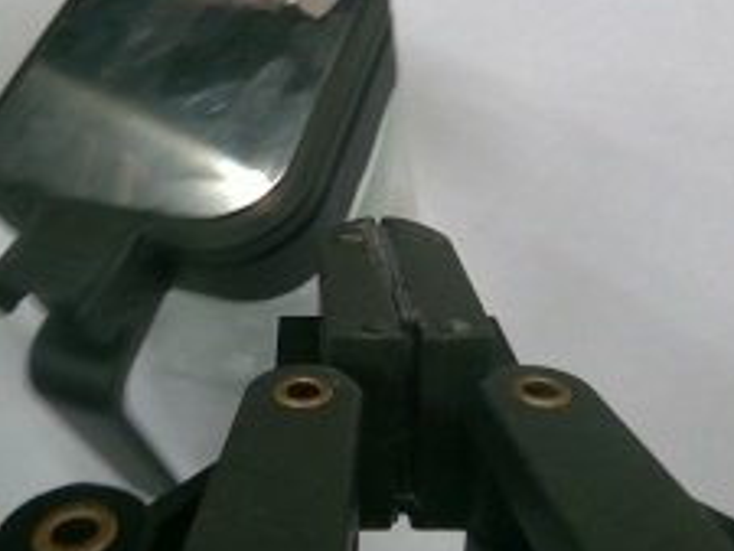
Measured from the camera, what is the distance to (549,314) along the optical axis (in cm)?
19.0

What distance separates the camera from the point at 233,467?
0.198ft

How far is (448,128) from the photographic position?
0.226 m

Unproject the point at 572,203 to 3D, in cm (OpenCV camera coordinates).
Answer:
(5.8, -2.1, 20.6)

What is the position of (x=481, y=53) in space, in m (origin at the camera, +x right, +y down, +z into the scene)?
(0.038, -0.075, 0.240)

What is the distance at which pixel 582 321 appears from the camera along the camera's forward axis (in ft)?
0.616

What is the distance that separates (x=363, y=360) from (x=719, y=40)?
0.667ft

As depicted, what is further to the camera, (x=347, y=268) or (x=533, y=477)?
(x=347, y=268)

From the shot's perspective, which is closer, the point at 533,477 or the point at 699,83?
the point at 533,477

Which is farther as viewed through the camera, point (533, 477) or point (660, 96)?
point (660, 96)

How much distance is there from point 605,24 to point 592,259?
9.2 cm

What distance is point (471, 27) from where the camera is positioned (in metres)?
0.247

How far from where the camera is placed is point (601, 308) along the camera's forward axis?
0.619 ft

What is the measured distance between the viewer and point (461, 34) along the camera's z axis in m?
0.246

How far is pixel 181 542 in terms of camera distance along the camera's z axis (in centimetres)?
6.2

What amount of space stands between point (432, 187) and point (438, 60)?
5.4 centimetres

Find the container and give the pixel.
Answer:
(187, 99)

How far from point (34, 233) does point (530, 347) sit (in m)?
0.124
